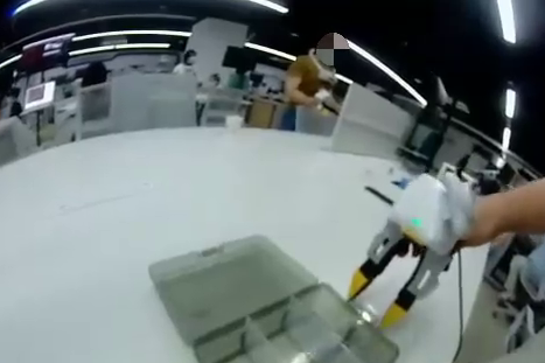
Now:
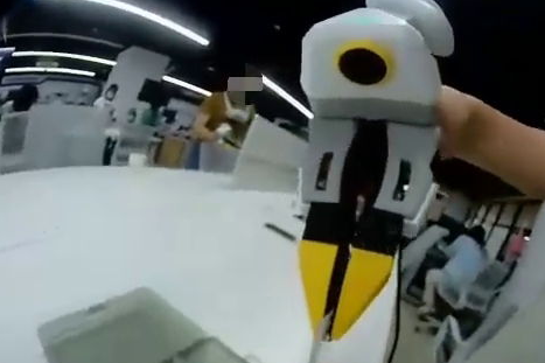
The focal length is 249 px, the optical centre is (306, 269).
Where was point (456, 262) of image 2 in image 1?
[541, 252]
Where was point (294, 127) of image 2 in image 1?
[388, 94]
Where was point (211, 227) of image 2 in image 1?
[315, 186]
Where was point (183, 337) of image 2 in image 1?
[298, 281]
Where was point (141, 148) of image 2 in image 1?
[232, 111]
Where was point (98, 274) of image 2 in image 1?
[209, 222]
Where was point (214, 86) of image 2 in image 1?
[298, 51]
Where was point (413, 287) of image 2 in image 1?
[498, 270]
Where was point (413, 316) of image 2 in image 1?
[493, 301]
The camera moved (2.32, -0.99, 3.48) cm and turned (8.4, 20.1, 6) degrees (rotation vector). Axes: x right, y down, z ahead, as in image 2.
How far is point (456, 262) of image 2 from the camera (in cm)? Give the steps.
In image 1: (541, 252)
Lens distortion: too large to triangulate
Depth ≈ 212.2 cm
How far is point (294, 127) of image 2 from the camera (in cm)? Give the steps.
In image 1: (388, 94)
Lens distortion: too large to triangulate
Depth ≈ 452.7 cm
